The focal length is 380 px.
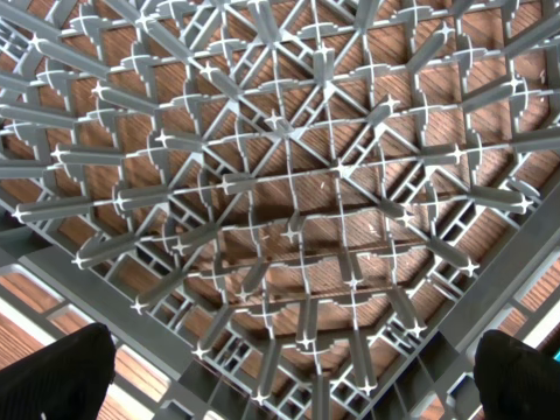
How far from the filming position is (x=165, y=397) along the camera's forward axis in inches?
11.18

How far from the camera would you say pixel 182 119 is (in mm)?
333

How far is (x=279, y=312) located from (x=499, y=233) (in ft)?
0.660

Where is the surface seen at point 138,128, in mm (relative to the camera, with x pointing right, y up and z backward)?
(-126, 72, -342)

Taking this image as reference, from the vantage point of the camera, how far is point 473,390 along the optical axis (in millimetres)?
253

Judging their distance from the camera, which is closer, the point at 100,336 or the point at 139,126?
the point at 100,336

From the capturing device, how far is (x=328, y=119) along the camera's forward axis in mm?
311

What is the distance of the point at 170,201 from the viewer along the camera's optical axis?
1.114 ft

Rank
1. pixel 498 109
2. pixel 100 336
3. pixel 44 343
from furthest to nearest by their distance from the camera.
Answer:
pixel 498 109, pixel 44 343, pixel 100 336

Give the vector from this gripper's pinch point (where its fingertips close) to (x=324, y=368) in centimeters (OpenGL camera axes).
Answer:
(3.8, -11.1, -25.1)

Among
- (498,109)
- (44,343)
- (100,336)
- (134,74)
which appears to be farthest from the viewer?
(134,74)

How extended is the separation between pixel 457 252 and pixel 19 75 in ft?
1.278

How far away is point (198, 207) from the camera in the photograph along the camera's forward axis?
33.9 centimetres

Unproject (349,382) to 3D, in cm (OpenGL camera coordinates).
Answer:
(6.3, -15.5, -33.7)

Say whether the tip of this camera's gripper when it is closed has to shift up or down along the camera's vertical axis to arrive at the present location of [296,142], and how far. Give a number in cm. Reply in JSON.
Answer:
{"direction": "up", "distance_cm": 9.1}

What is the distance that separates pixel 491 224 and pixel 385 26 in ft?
0.619

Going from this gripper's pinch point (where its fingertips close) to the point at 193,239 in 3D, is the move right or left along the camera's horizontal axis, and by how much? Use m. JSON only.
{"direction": "left", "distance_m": 0.069}

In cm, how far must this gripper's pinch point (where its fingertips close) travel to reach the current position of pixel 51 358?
5.2

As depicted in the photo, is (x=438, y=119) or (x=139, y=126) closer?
(x=438, y=119)

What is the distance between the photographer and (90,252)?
276 millimetres

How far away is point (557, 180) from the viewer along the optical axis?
11.76 inches

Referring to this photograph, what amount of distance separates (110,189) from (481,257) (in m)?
0.337

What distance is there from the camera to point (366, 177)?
1.049 ft

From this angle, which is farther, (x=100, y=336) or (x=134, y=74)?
(x=134, y=74)

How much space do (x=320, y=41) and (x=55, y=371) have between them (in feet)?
0.963

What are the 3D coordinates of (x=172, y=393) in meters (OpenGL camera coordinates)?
(-0.082, -0.140, -0.290)

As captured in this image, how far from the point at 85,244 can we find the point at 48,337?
9.3 cm
